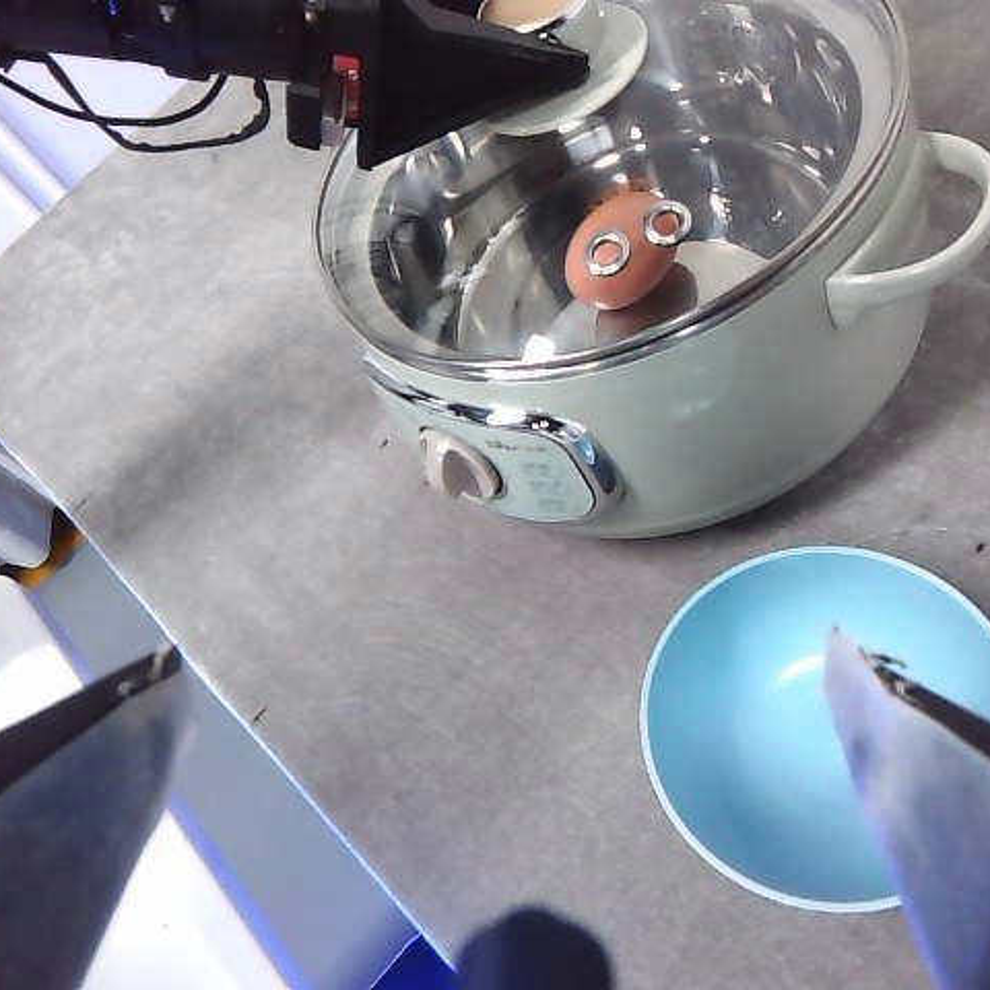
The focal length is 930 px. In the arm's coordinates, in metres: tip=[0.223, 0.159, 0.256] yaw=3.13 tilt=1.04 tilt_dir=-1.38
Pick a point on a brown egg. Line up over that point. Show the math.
Brown egg: pixel (621, 246)
Spot straight below the gripper: (734, 974)
Offset right in the image ≈ 0.007 m, ignoring height (the point only appears left of the landing spot because of the viewpoint)
Offset up in the image ≈ 0.194 m
Image right, in the arm's axes = (cos(yaw), sin(yaw)) = (cos(3.13), sin(3.13)) = (-1.000, 0.012)
Image up, in the arm's axes = (-sin(yaw), cos(yaw)) = (-0.012, -1.000)
Move = offset right * image right + offset up * image up = 0.007 * (-1.000, 0.012) + 0.194 * (-0.012, -1.000) = (-0.009, -0.194) m
Target = tip + move = (0.223, 0.159) + (-0.009, -0.194) = (0.214, -0.035) m
Length of the move = sqrt((-0.009)^2 + (-0.194)^2) = 0.194 m
Lined up before the move (within 0.02 m)? 0.194 >= 0.02, so no
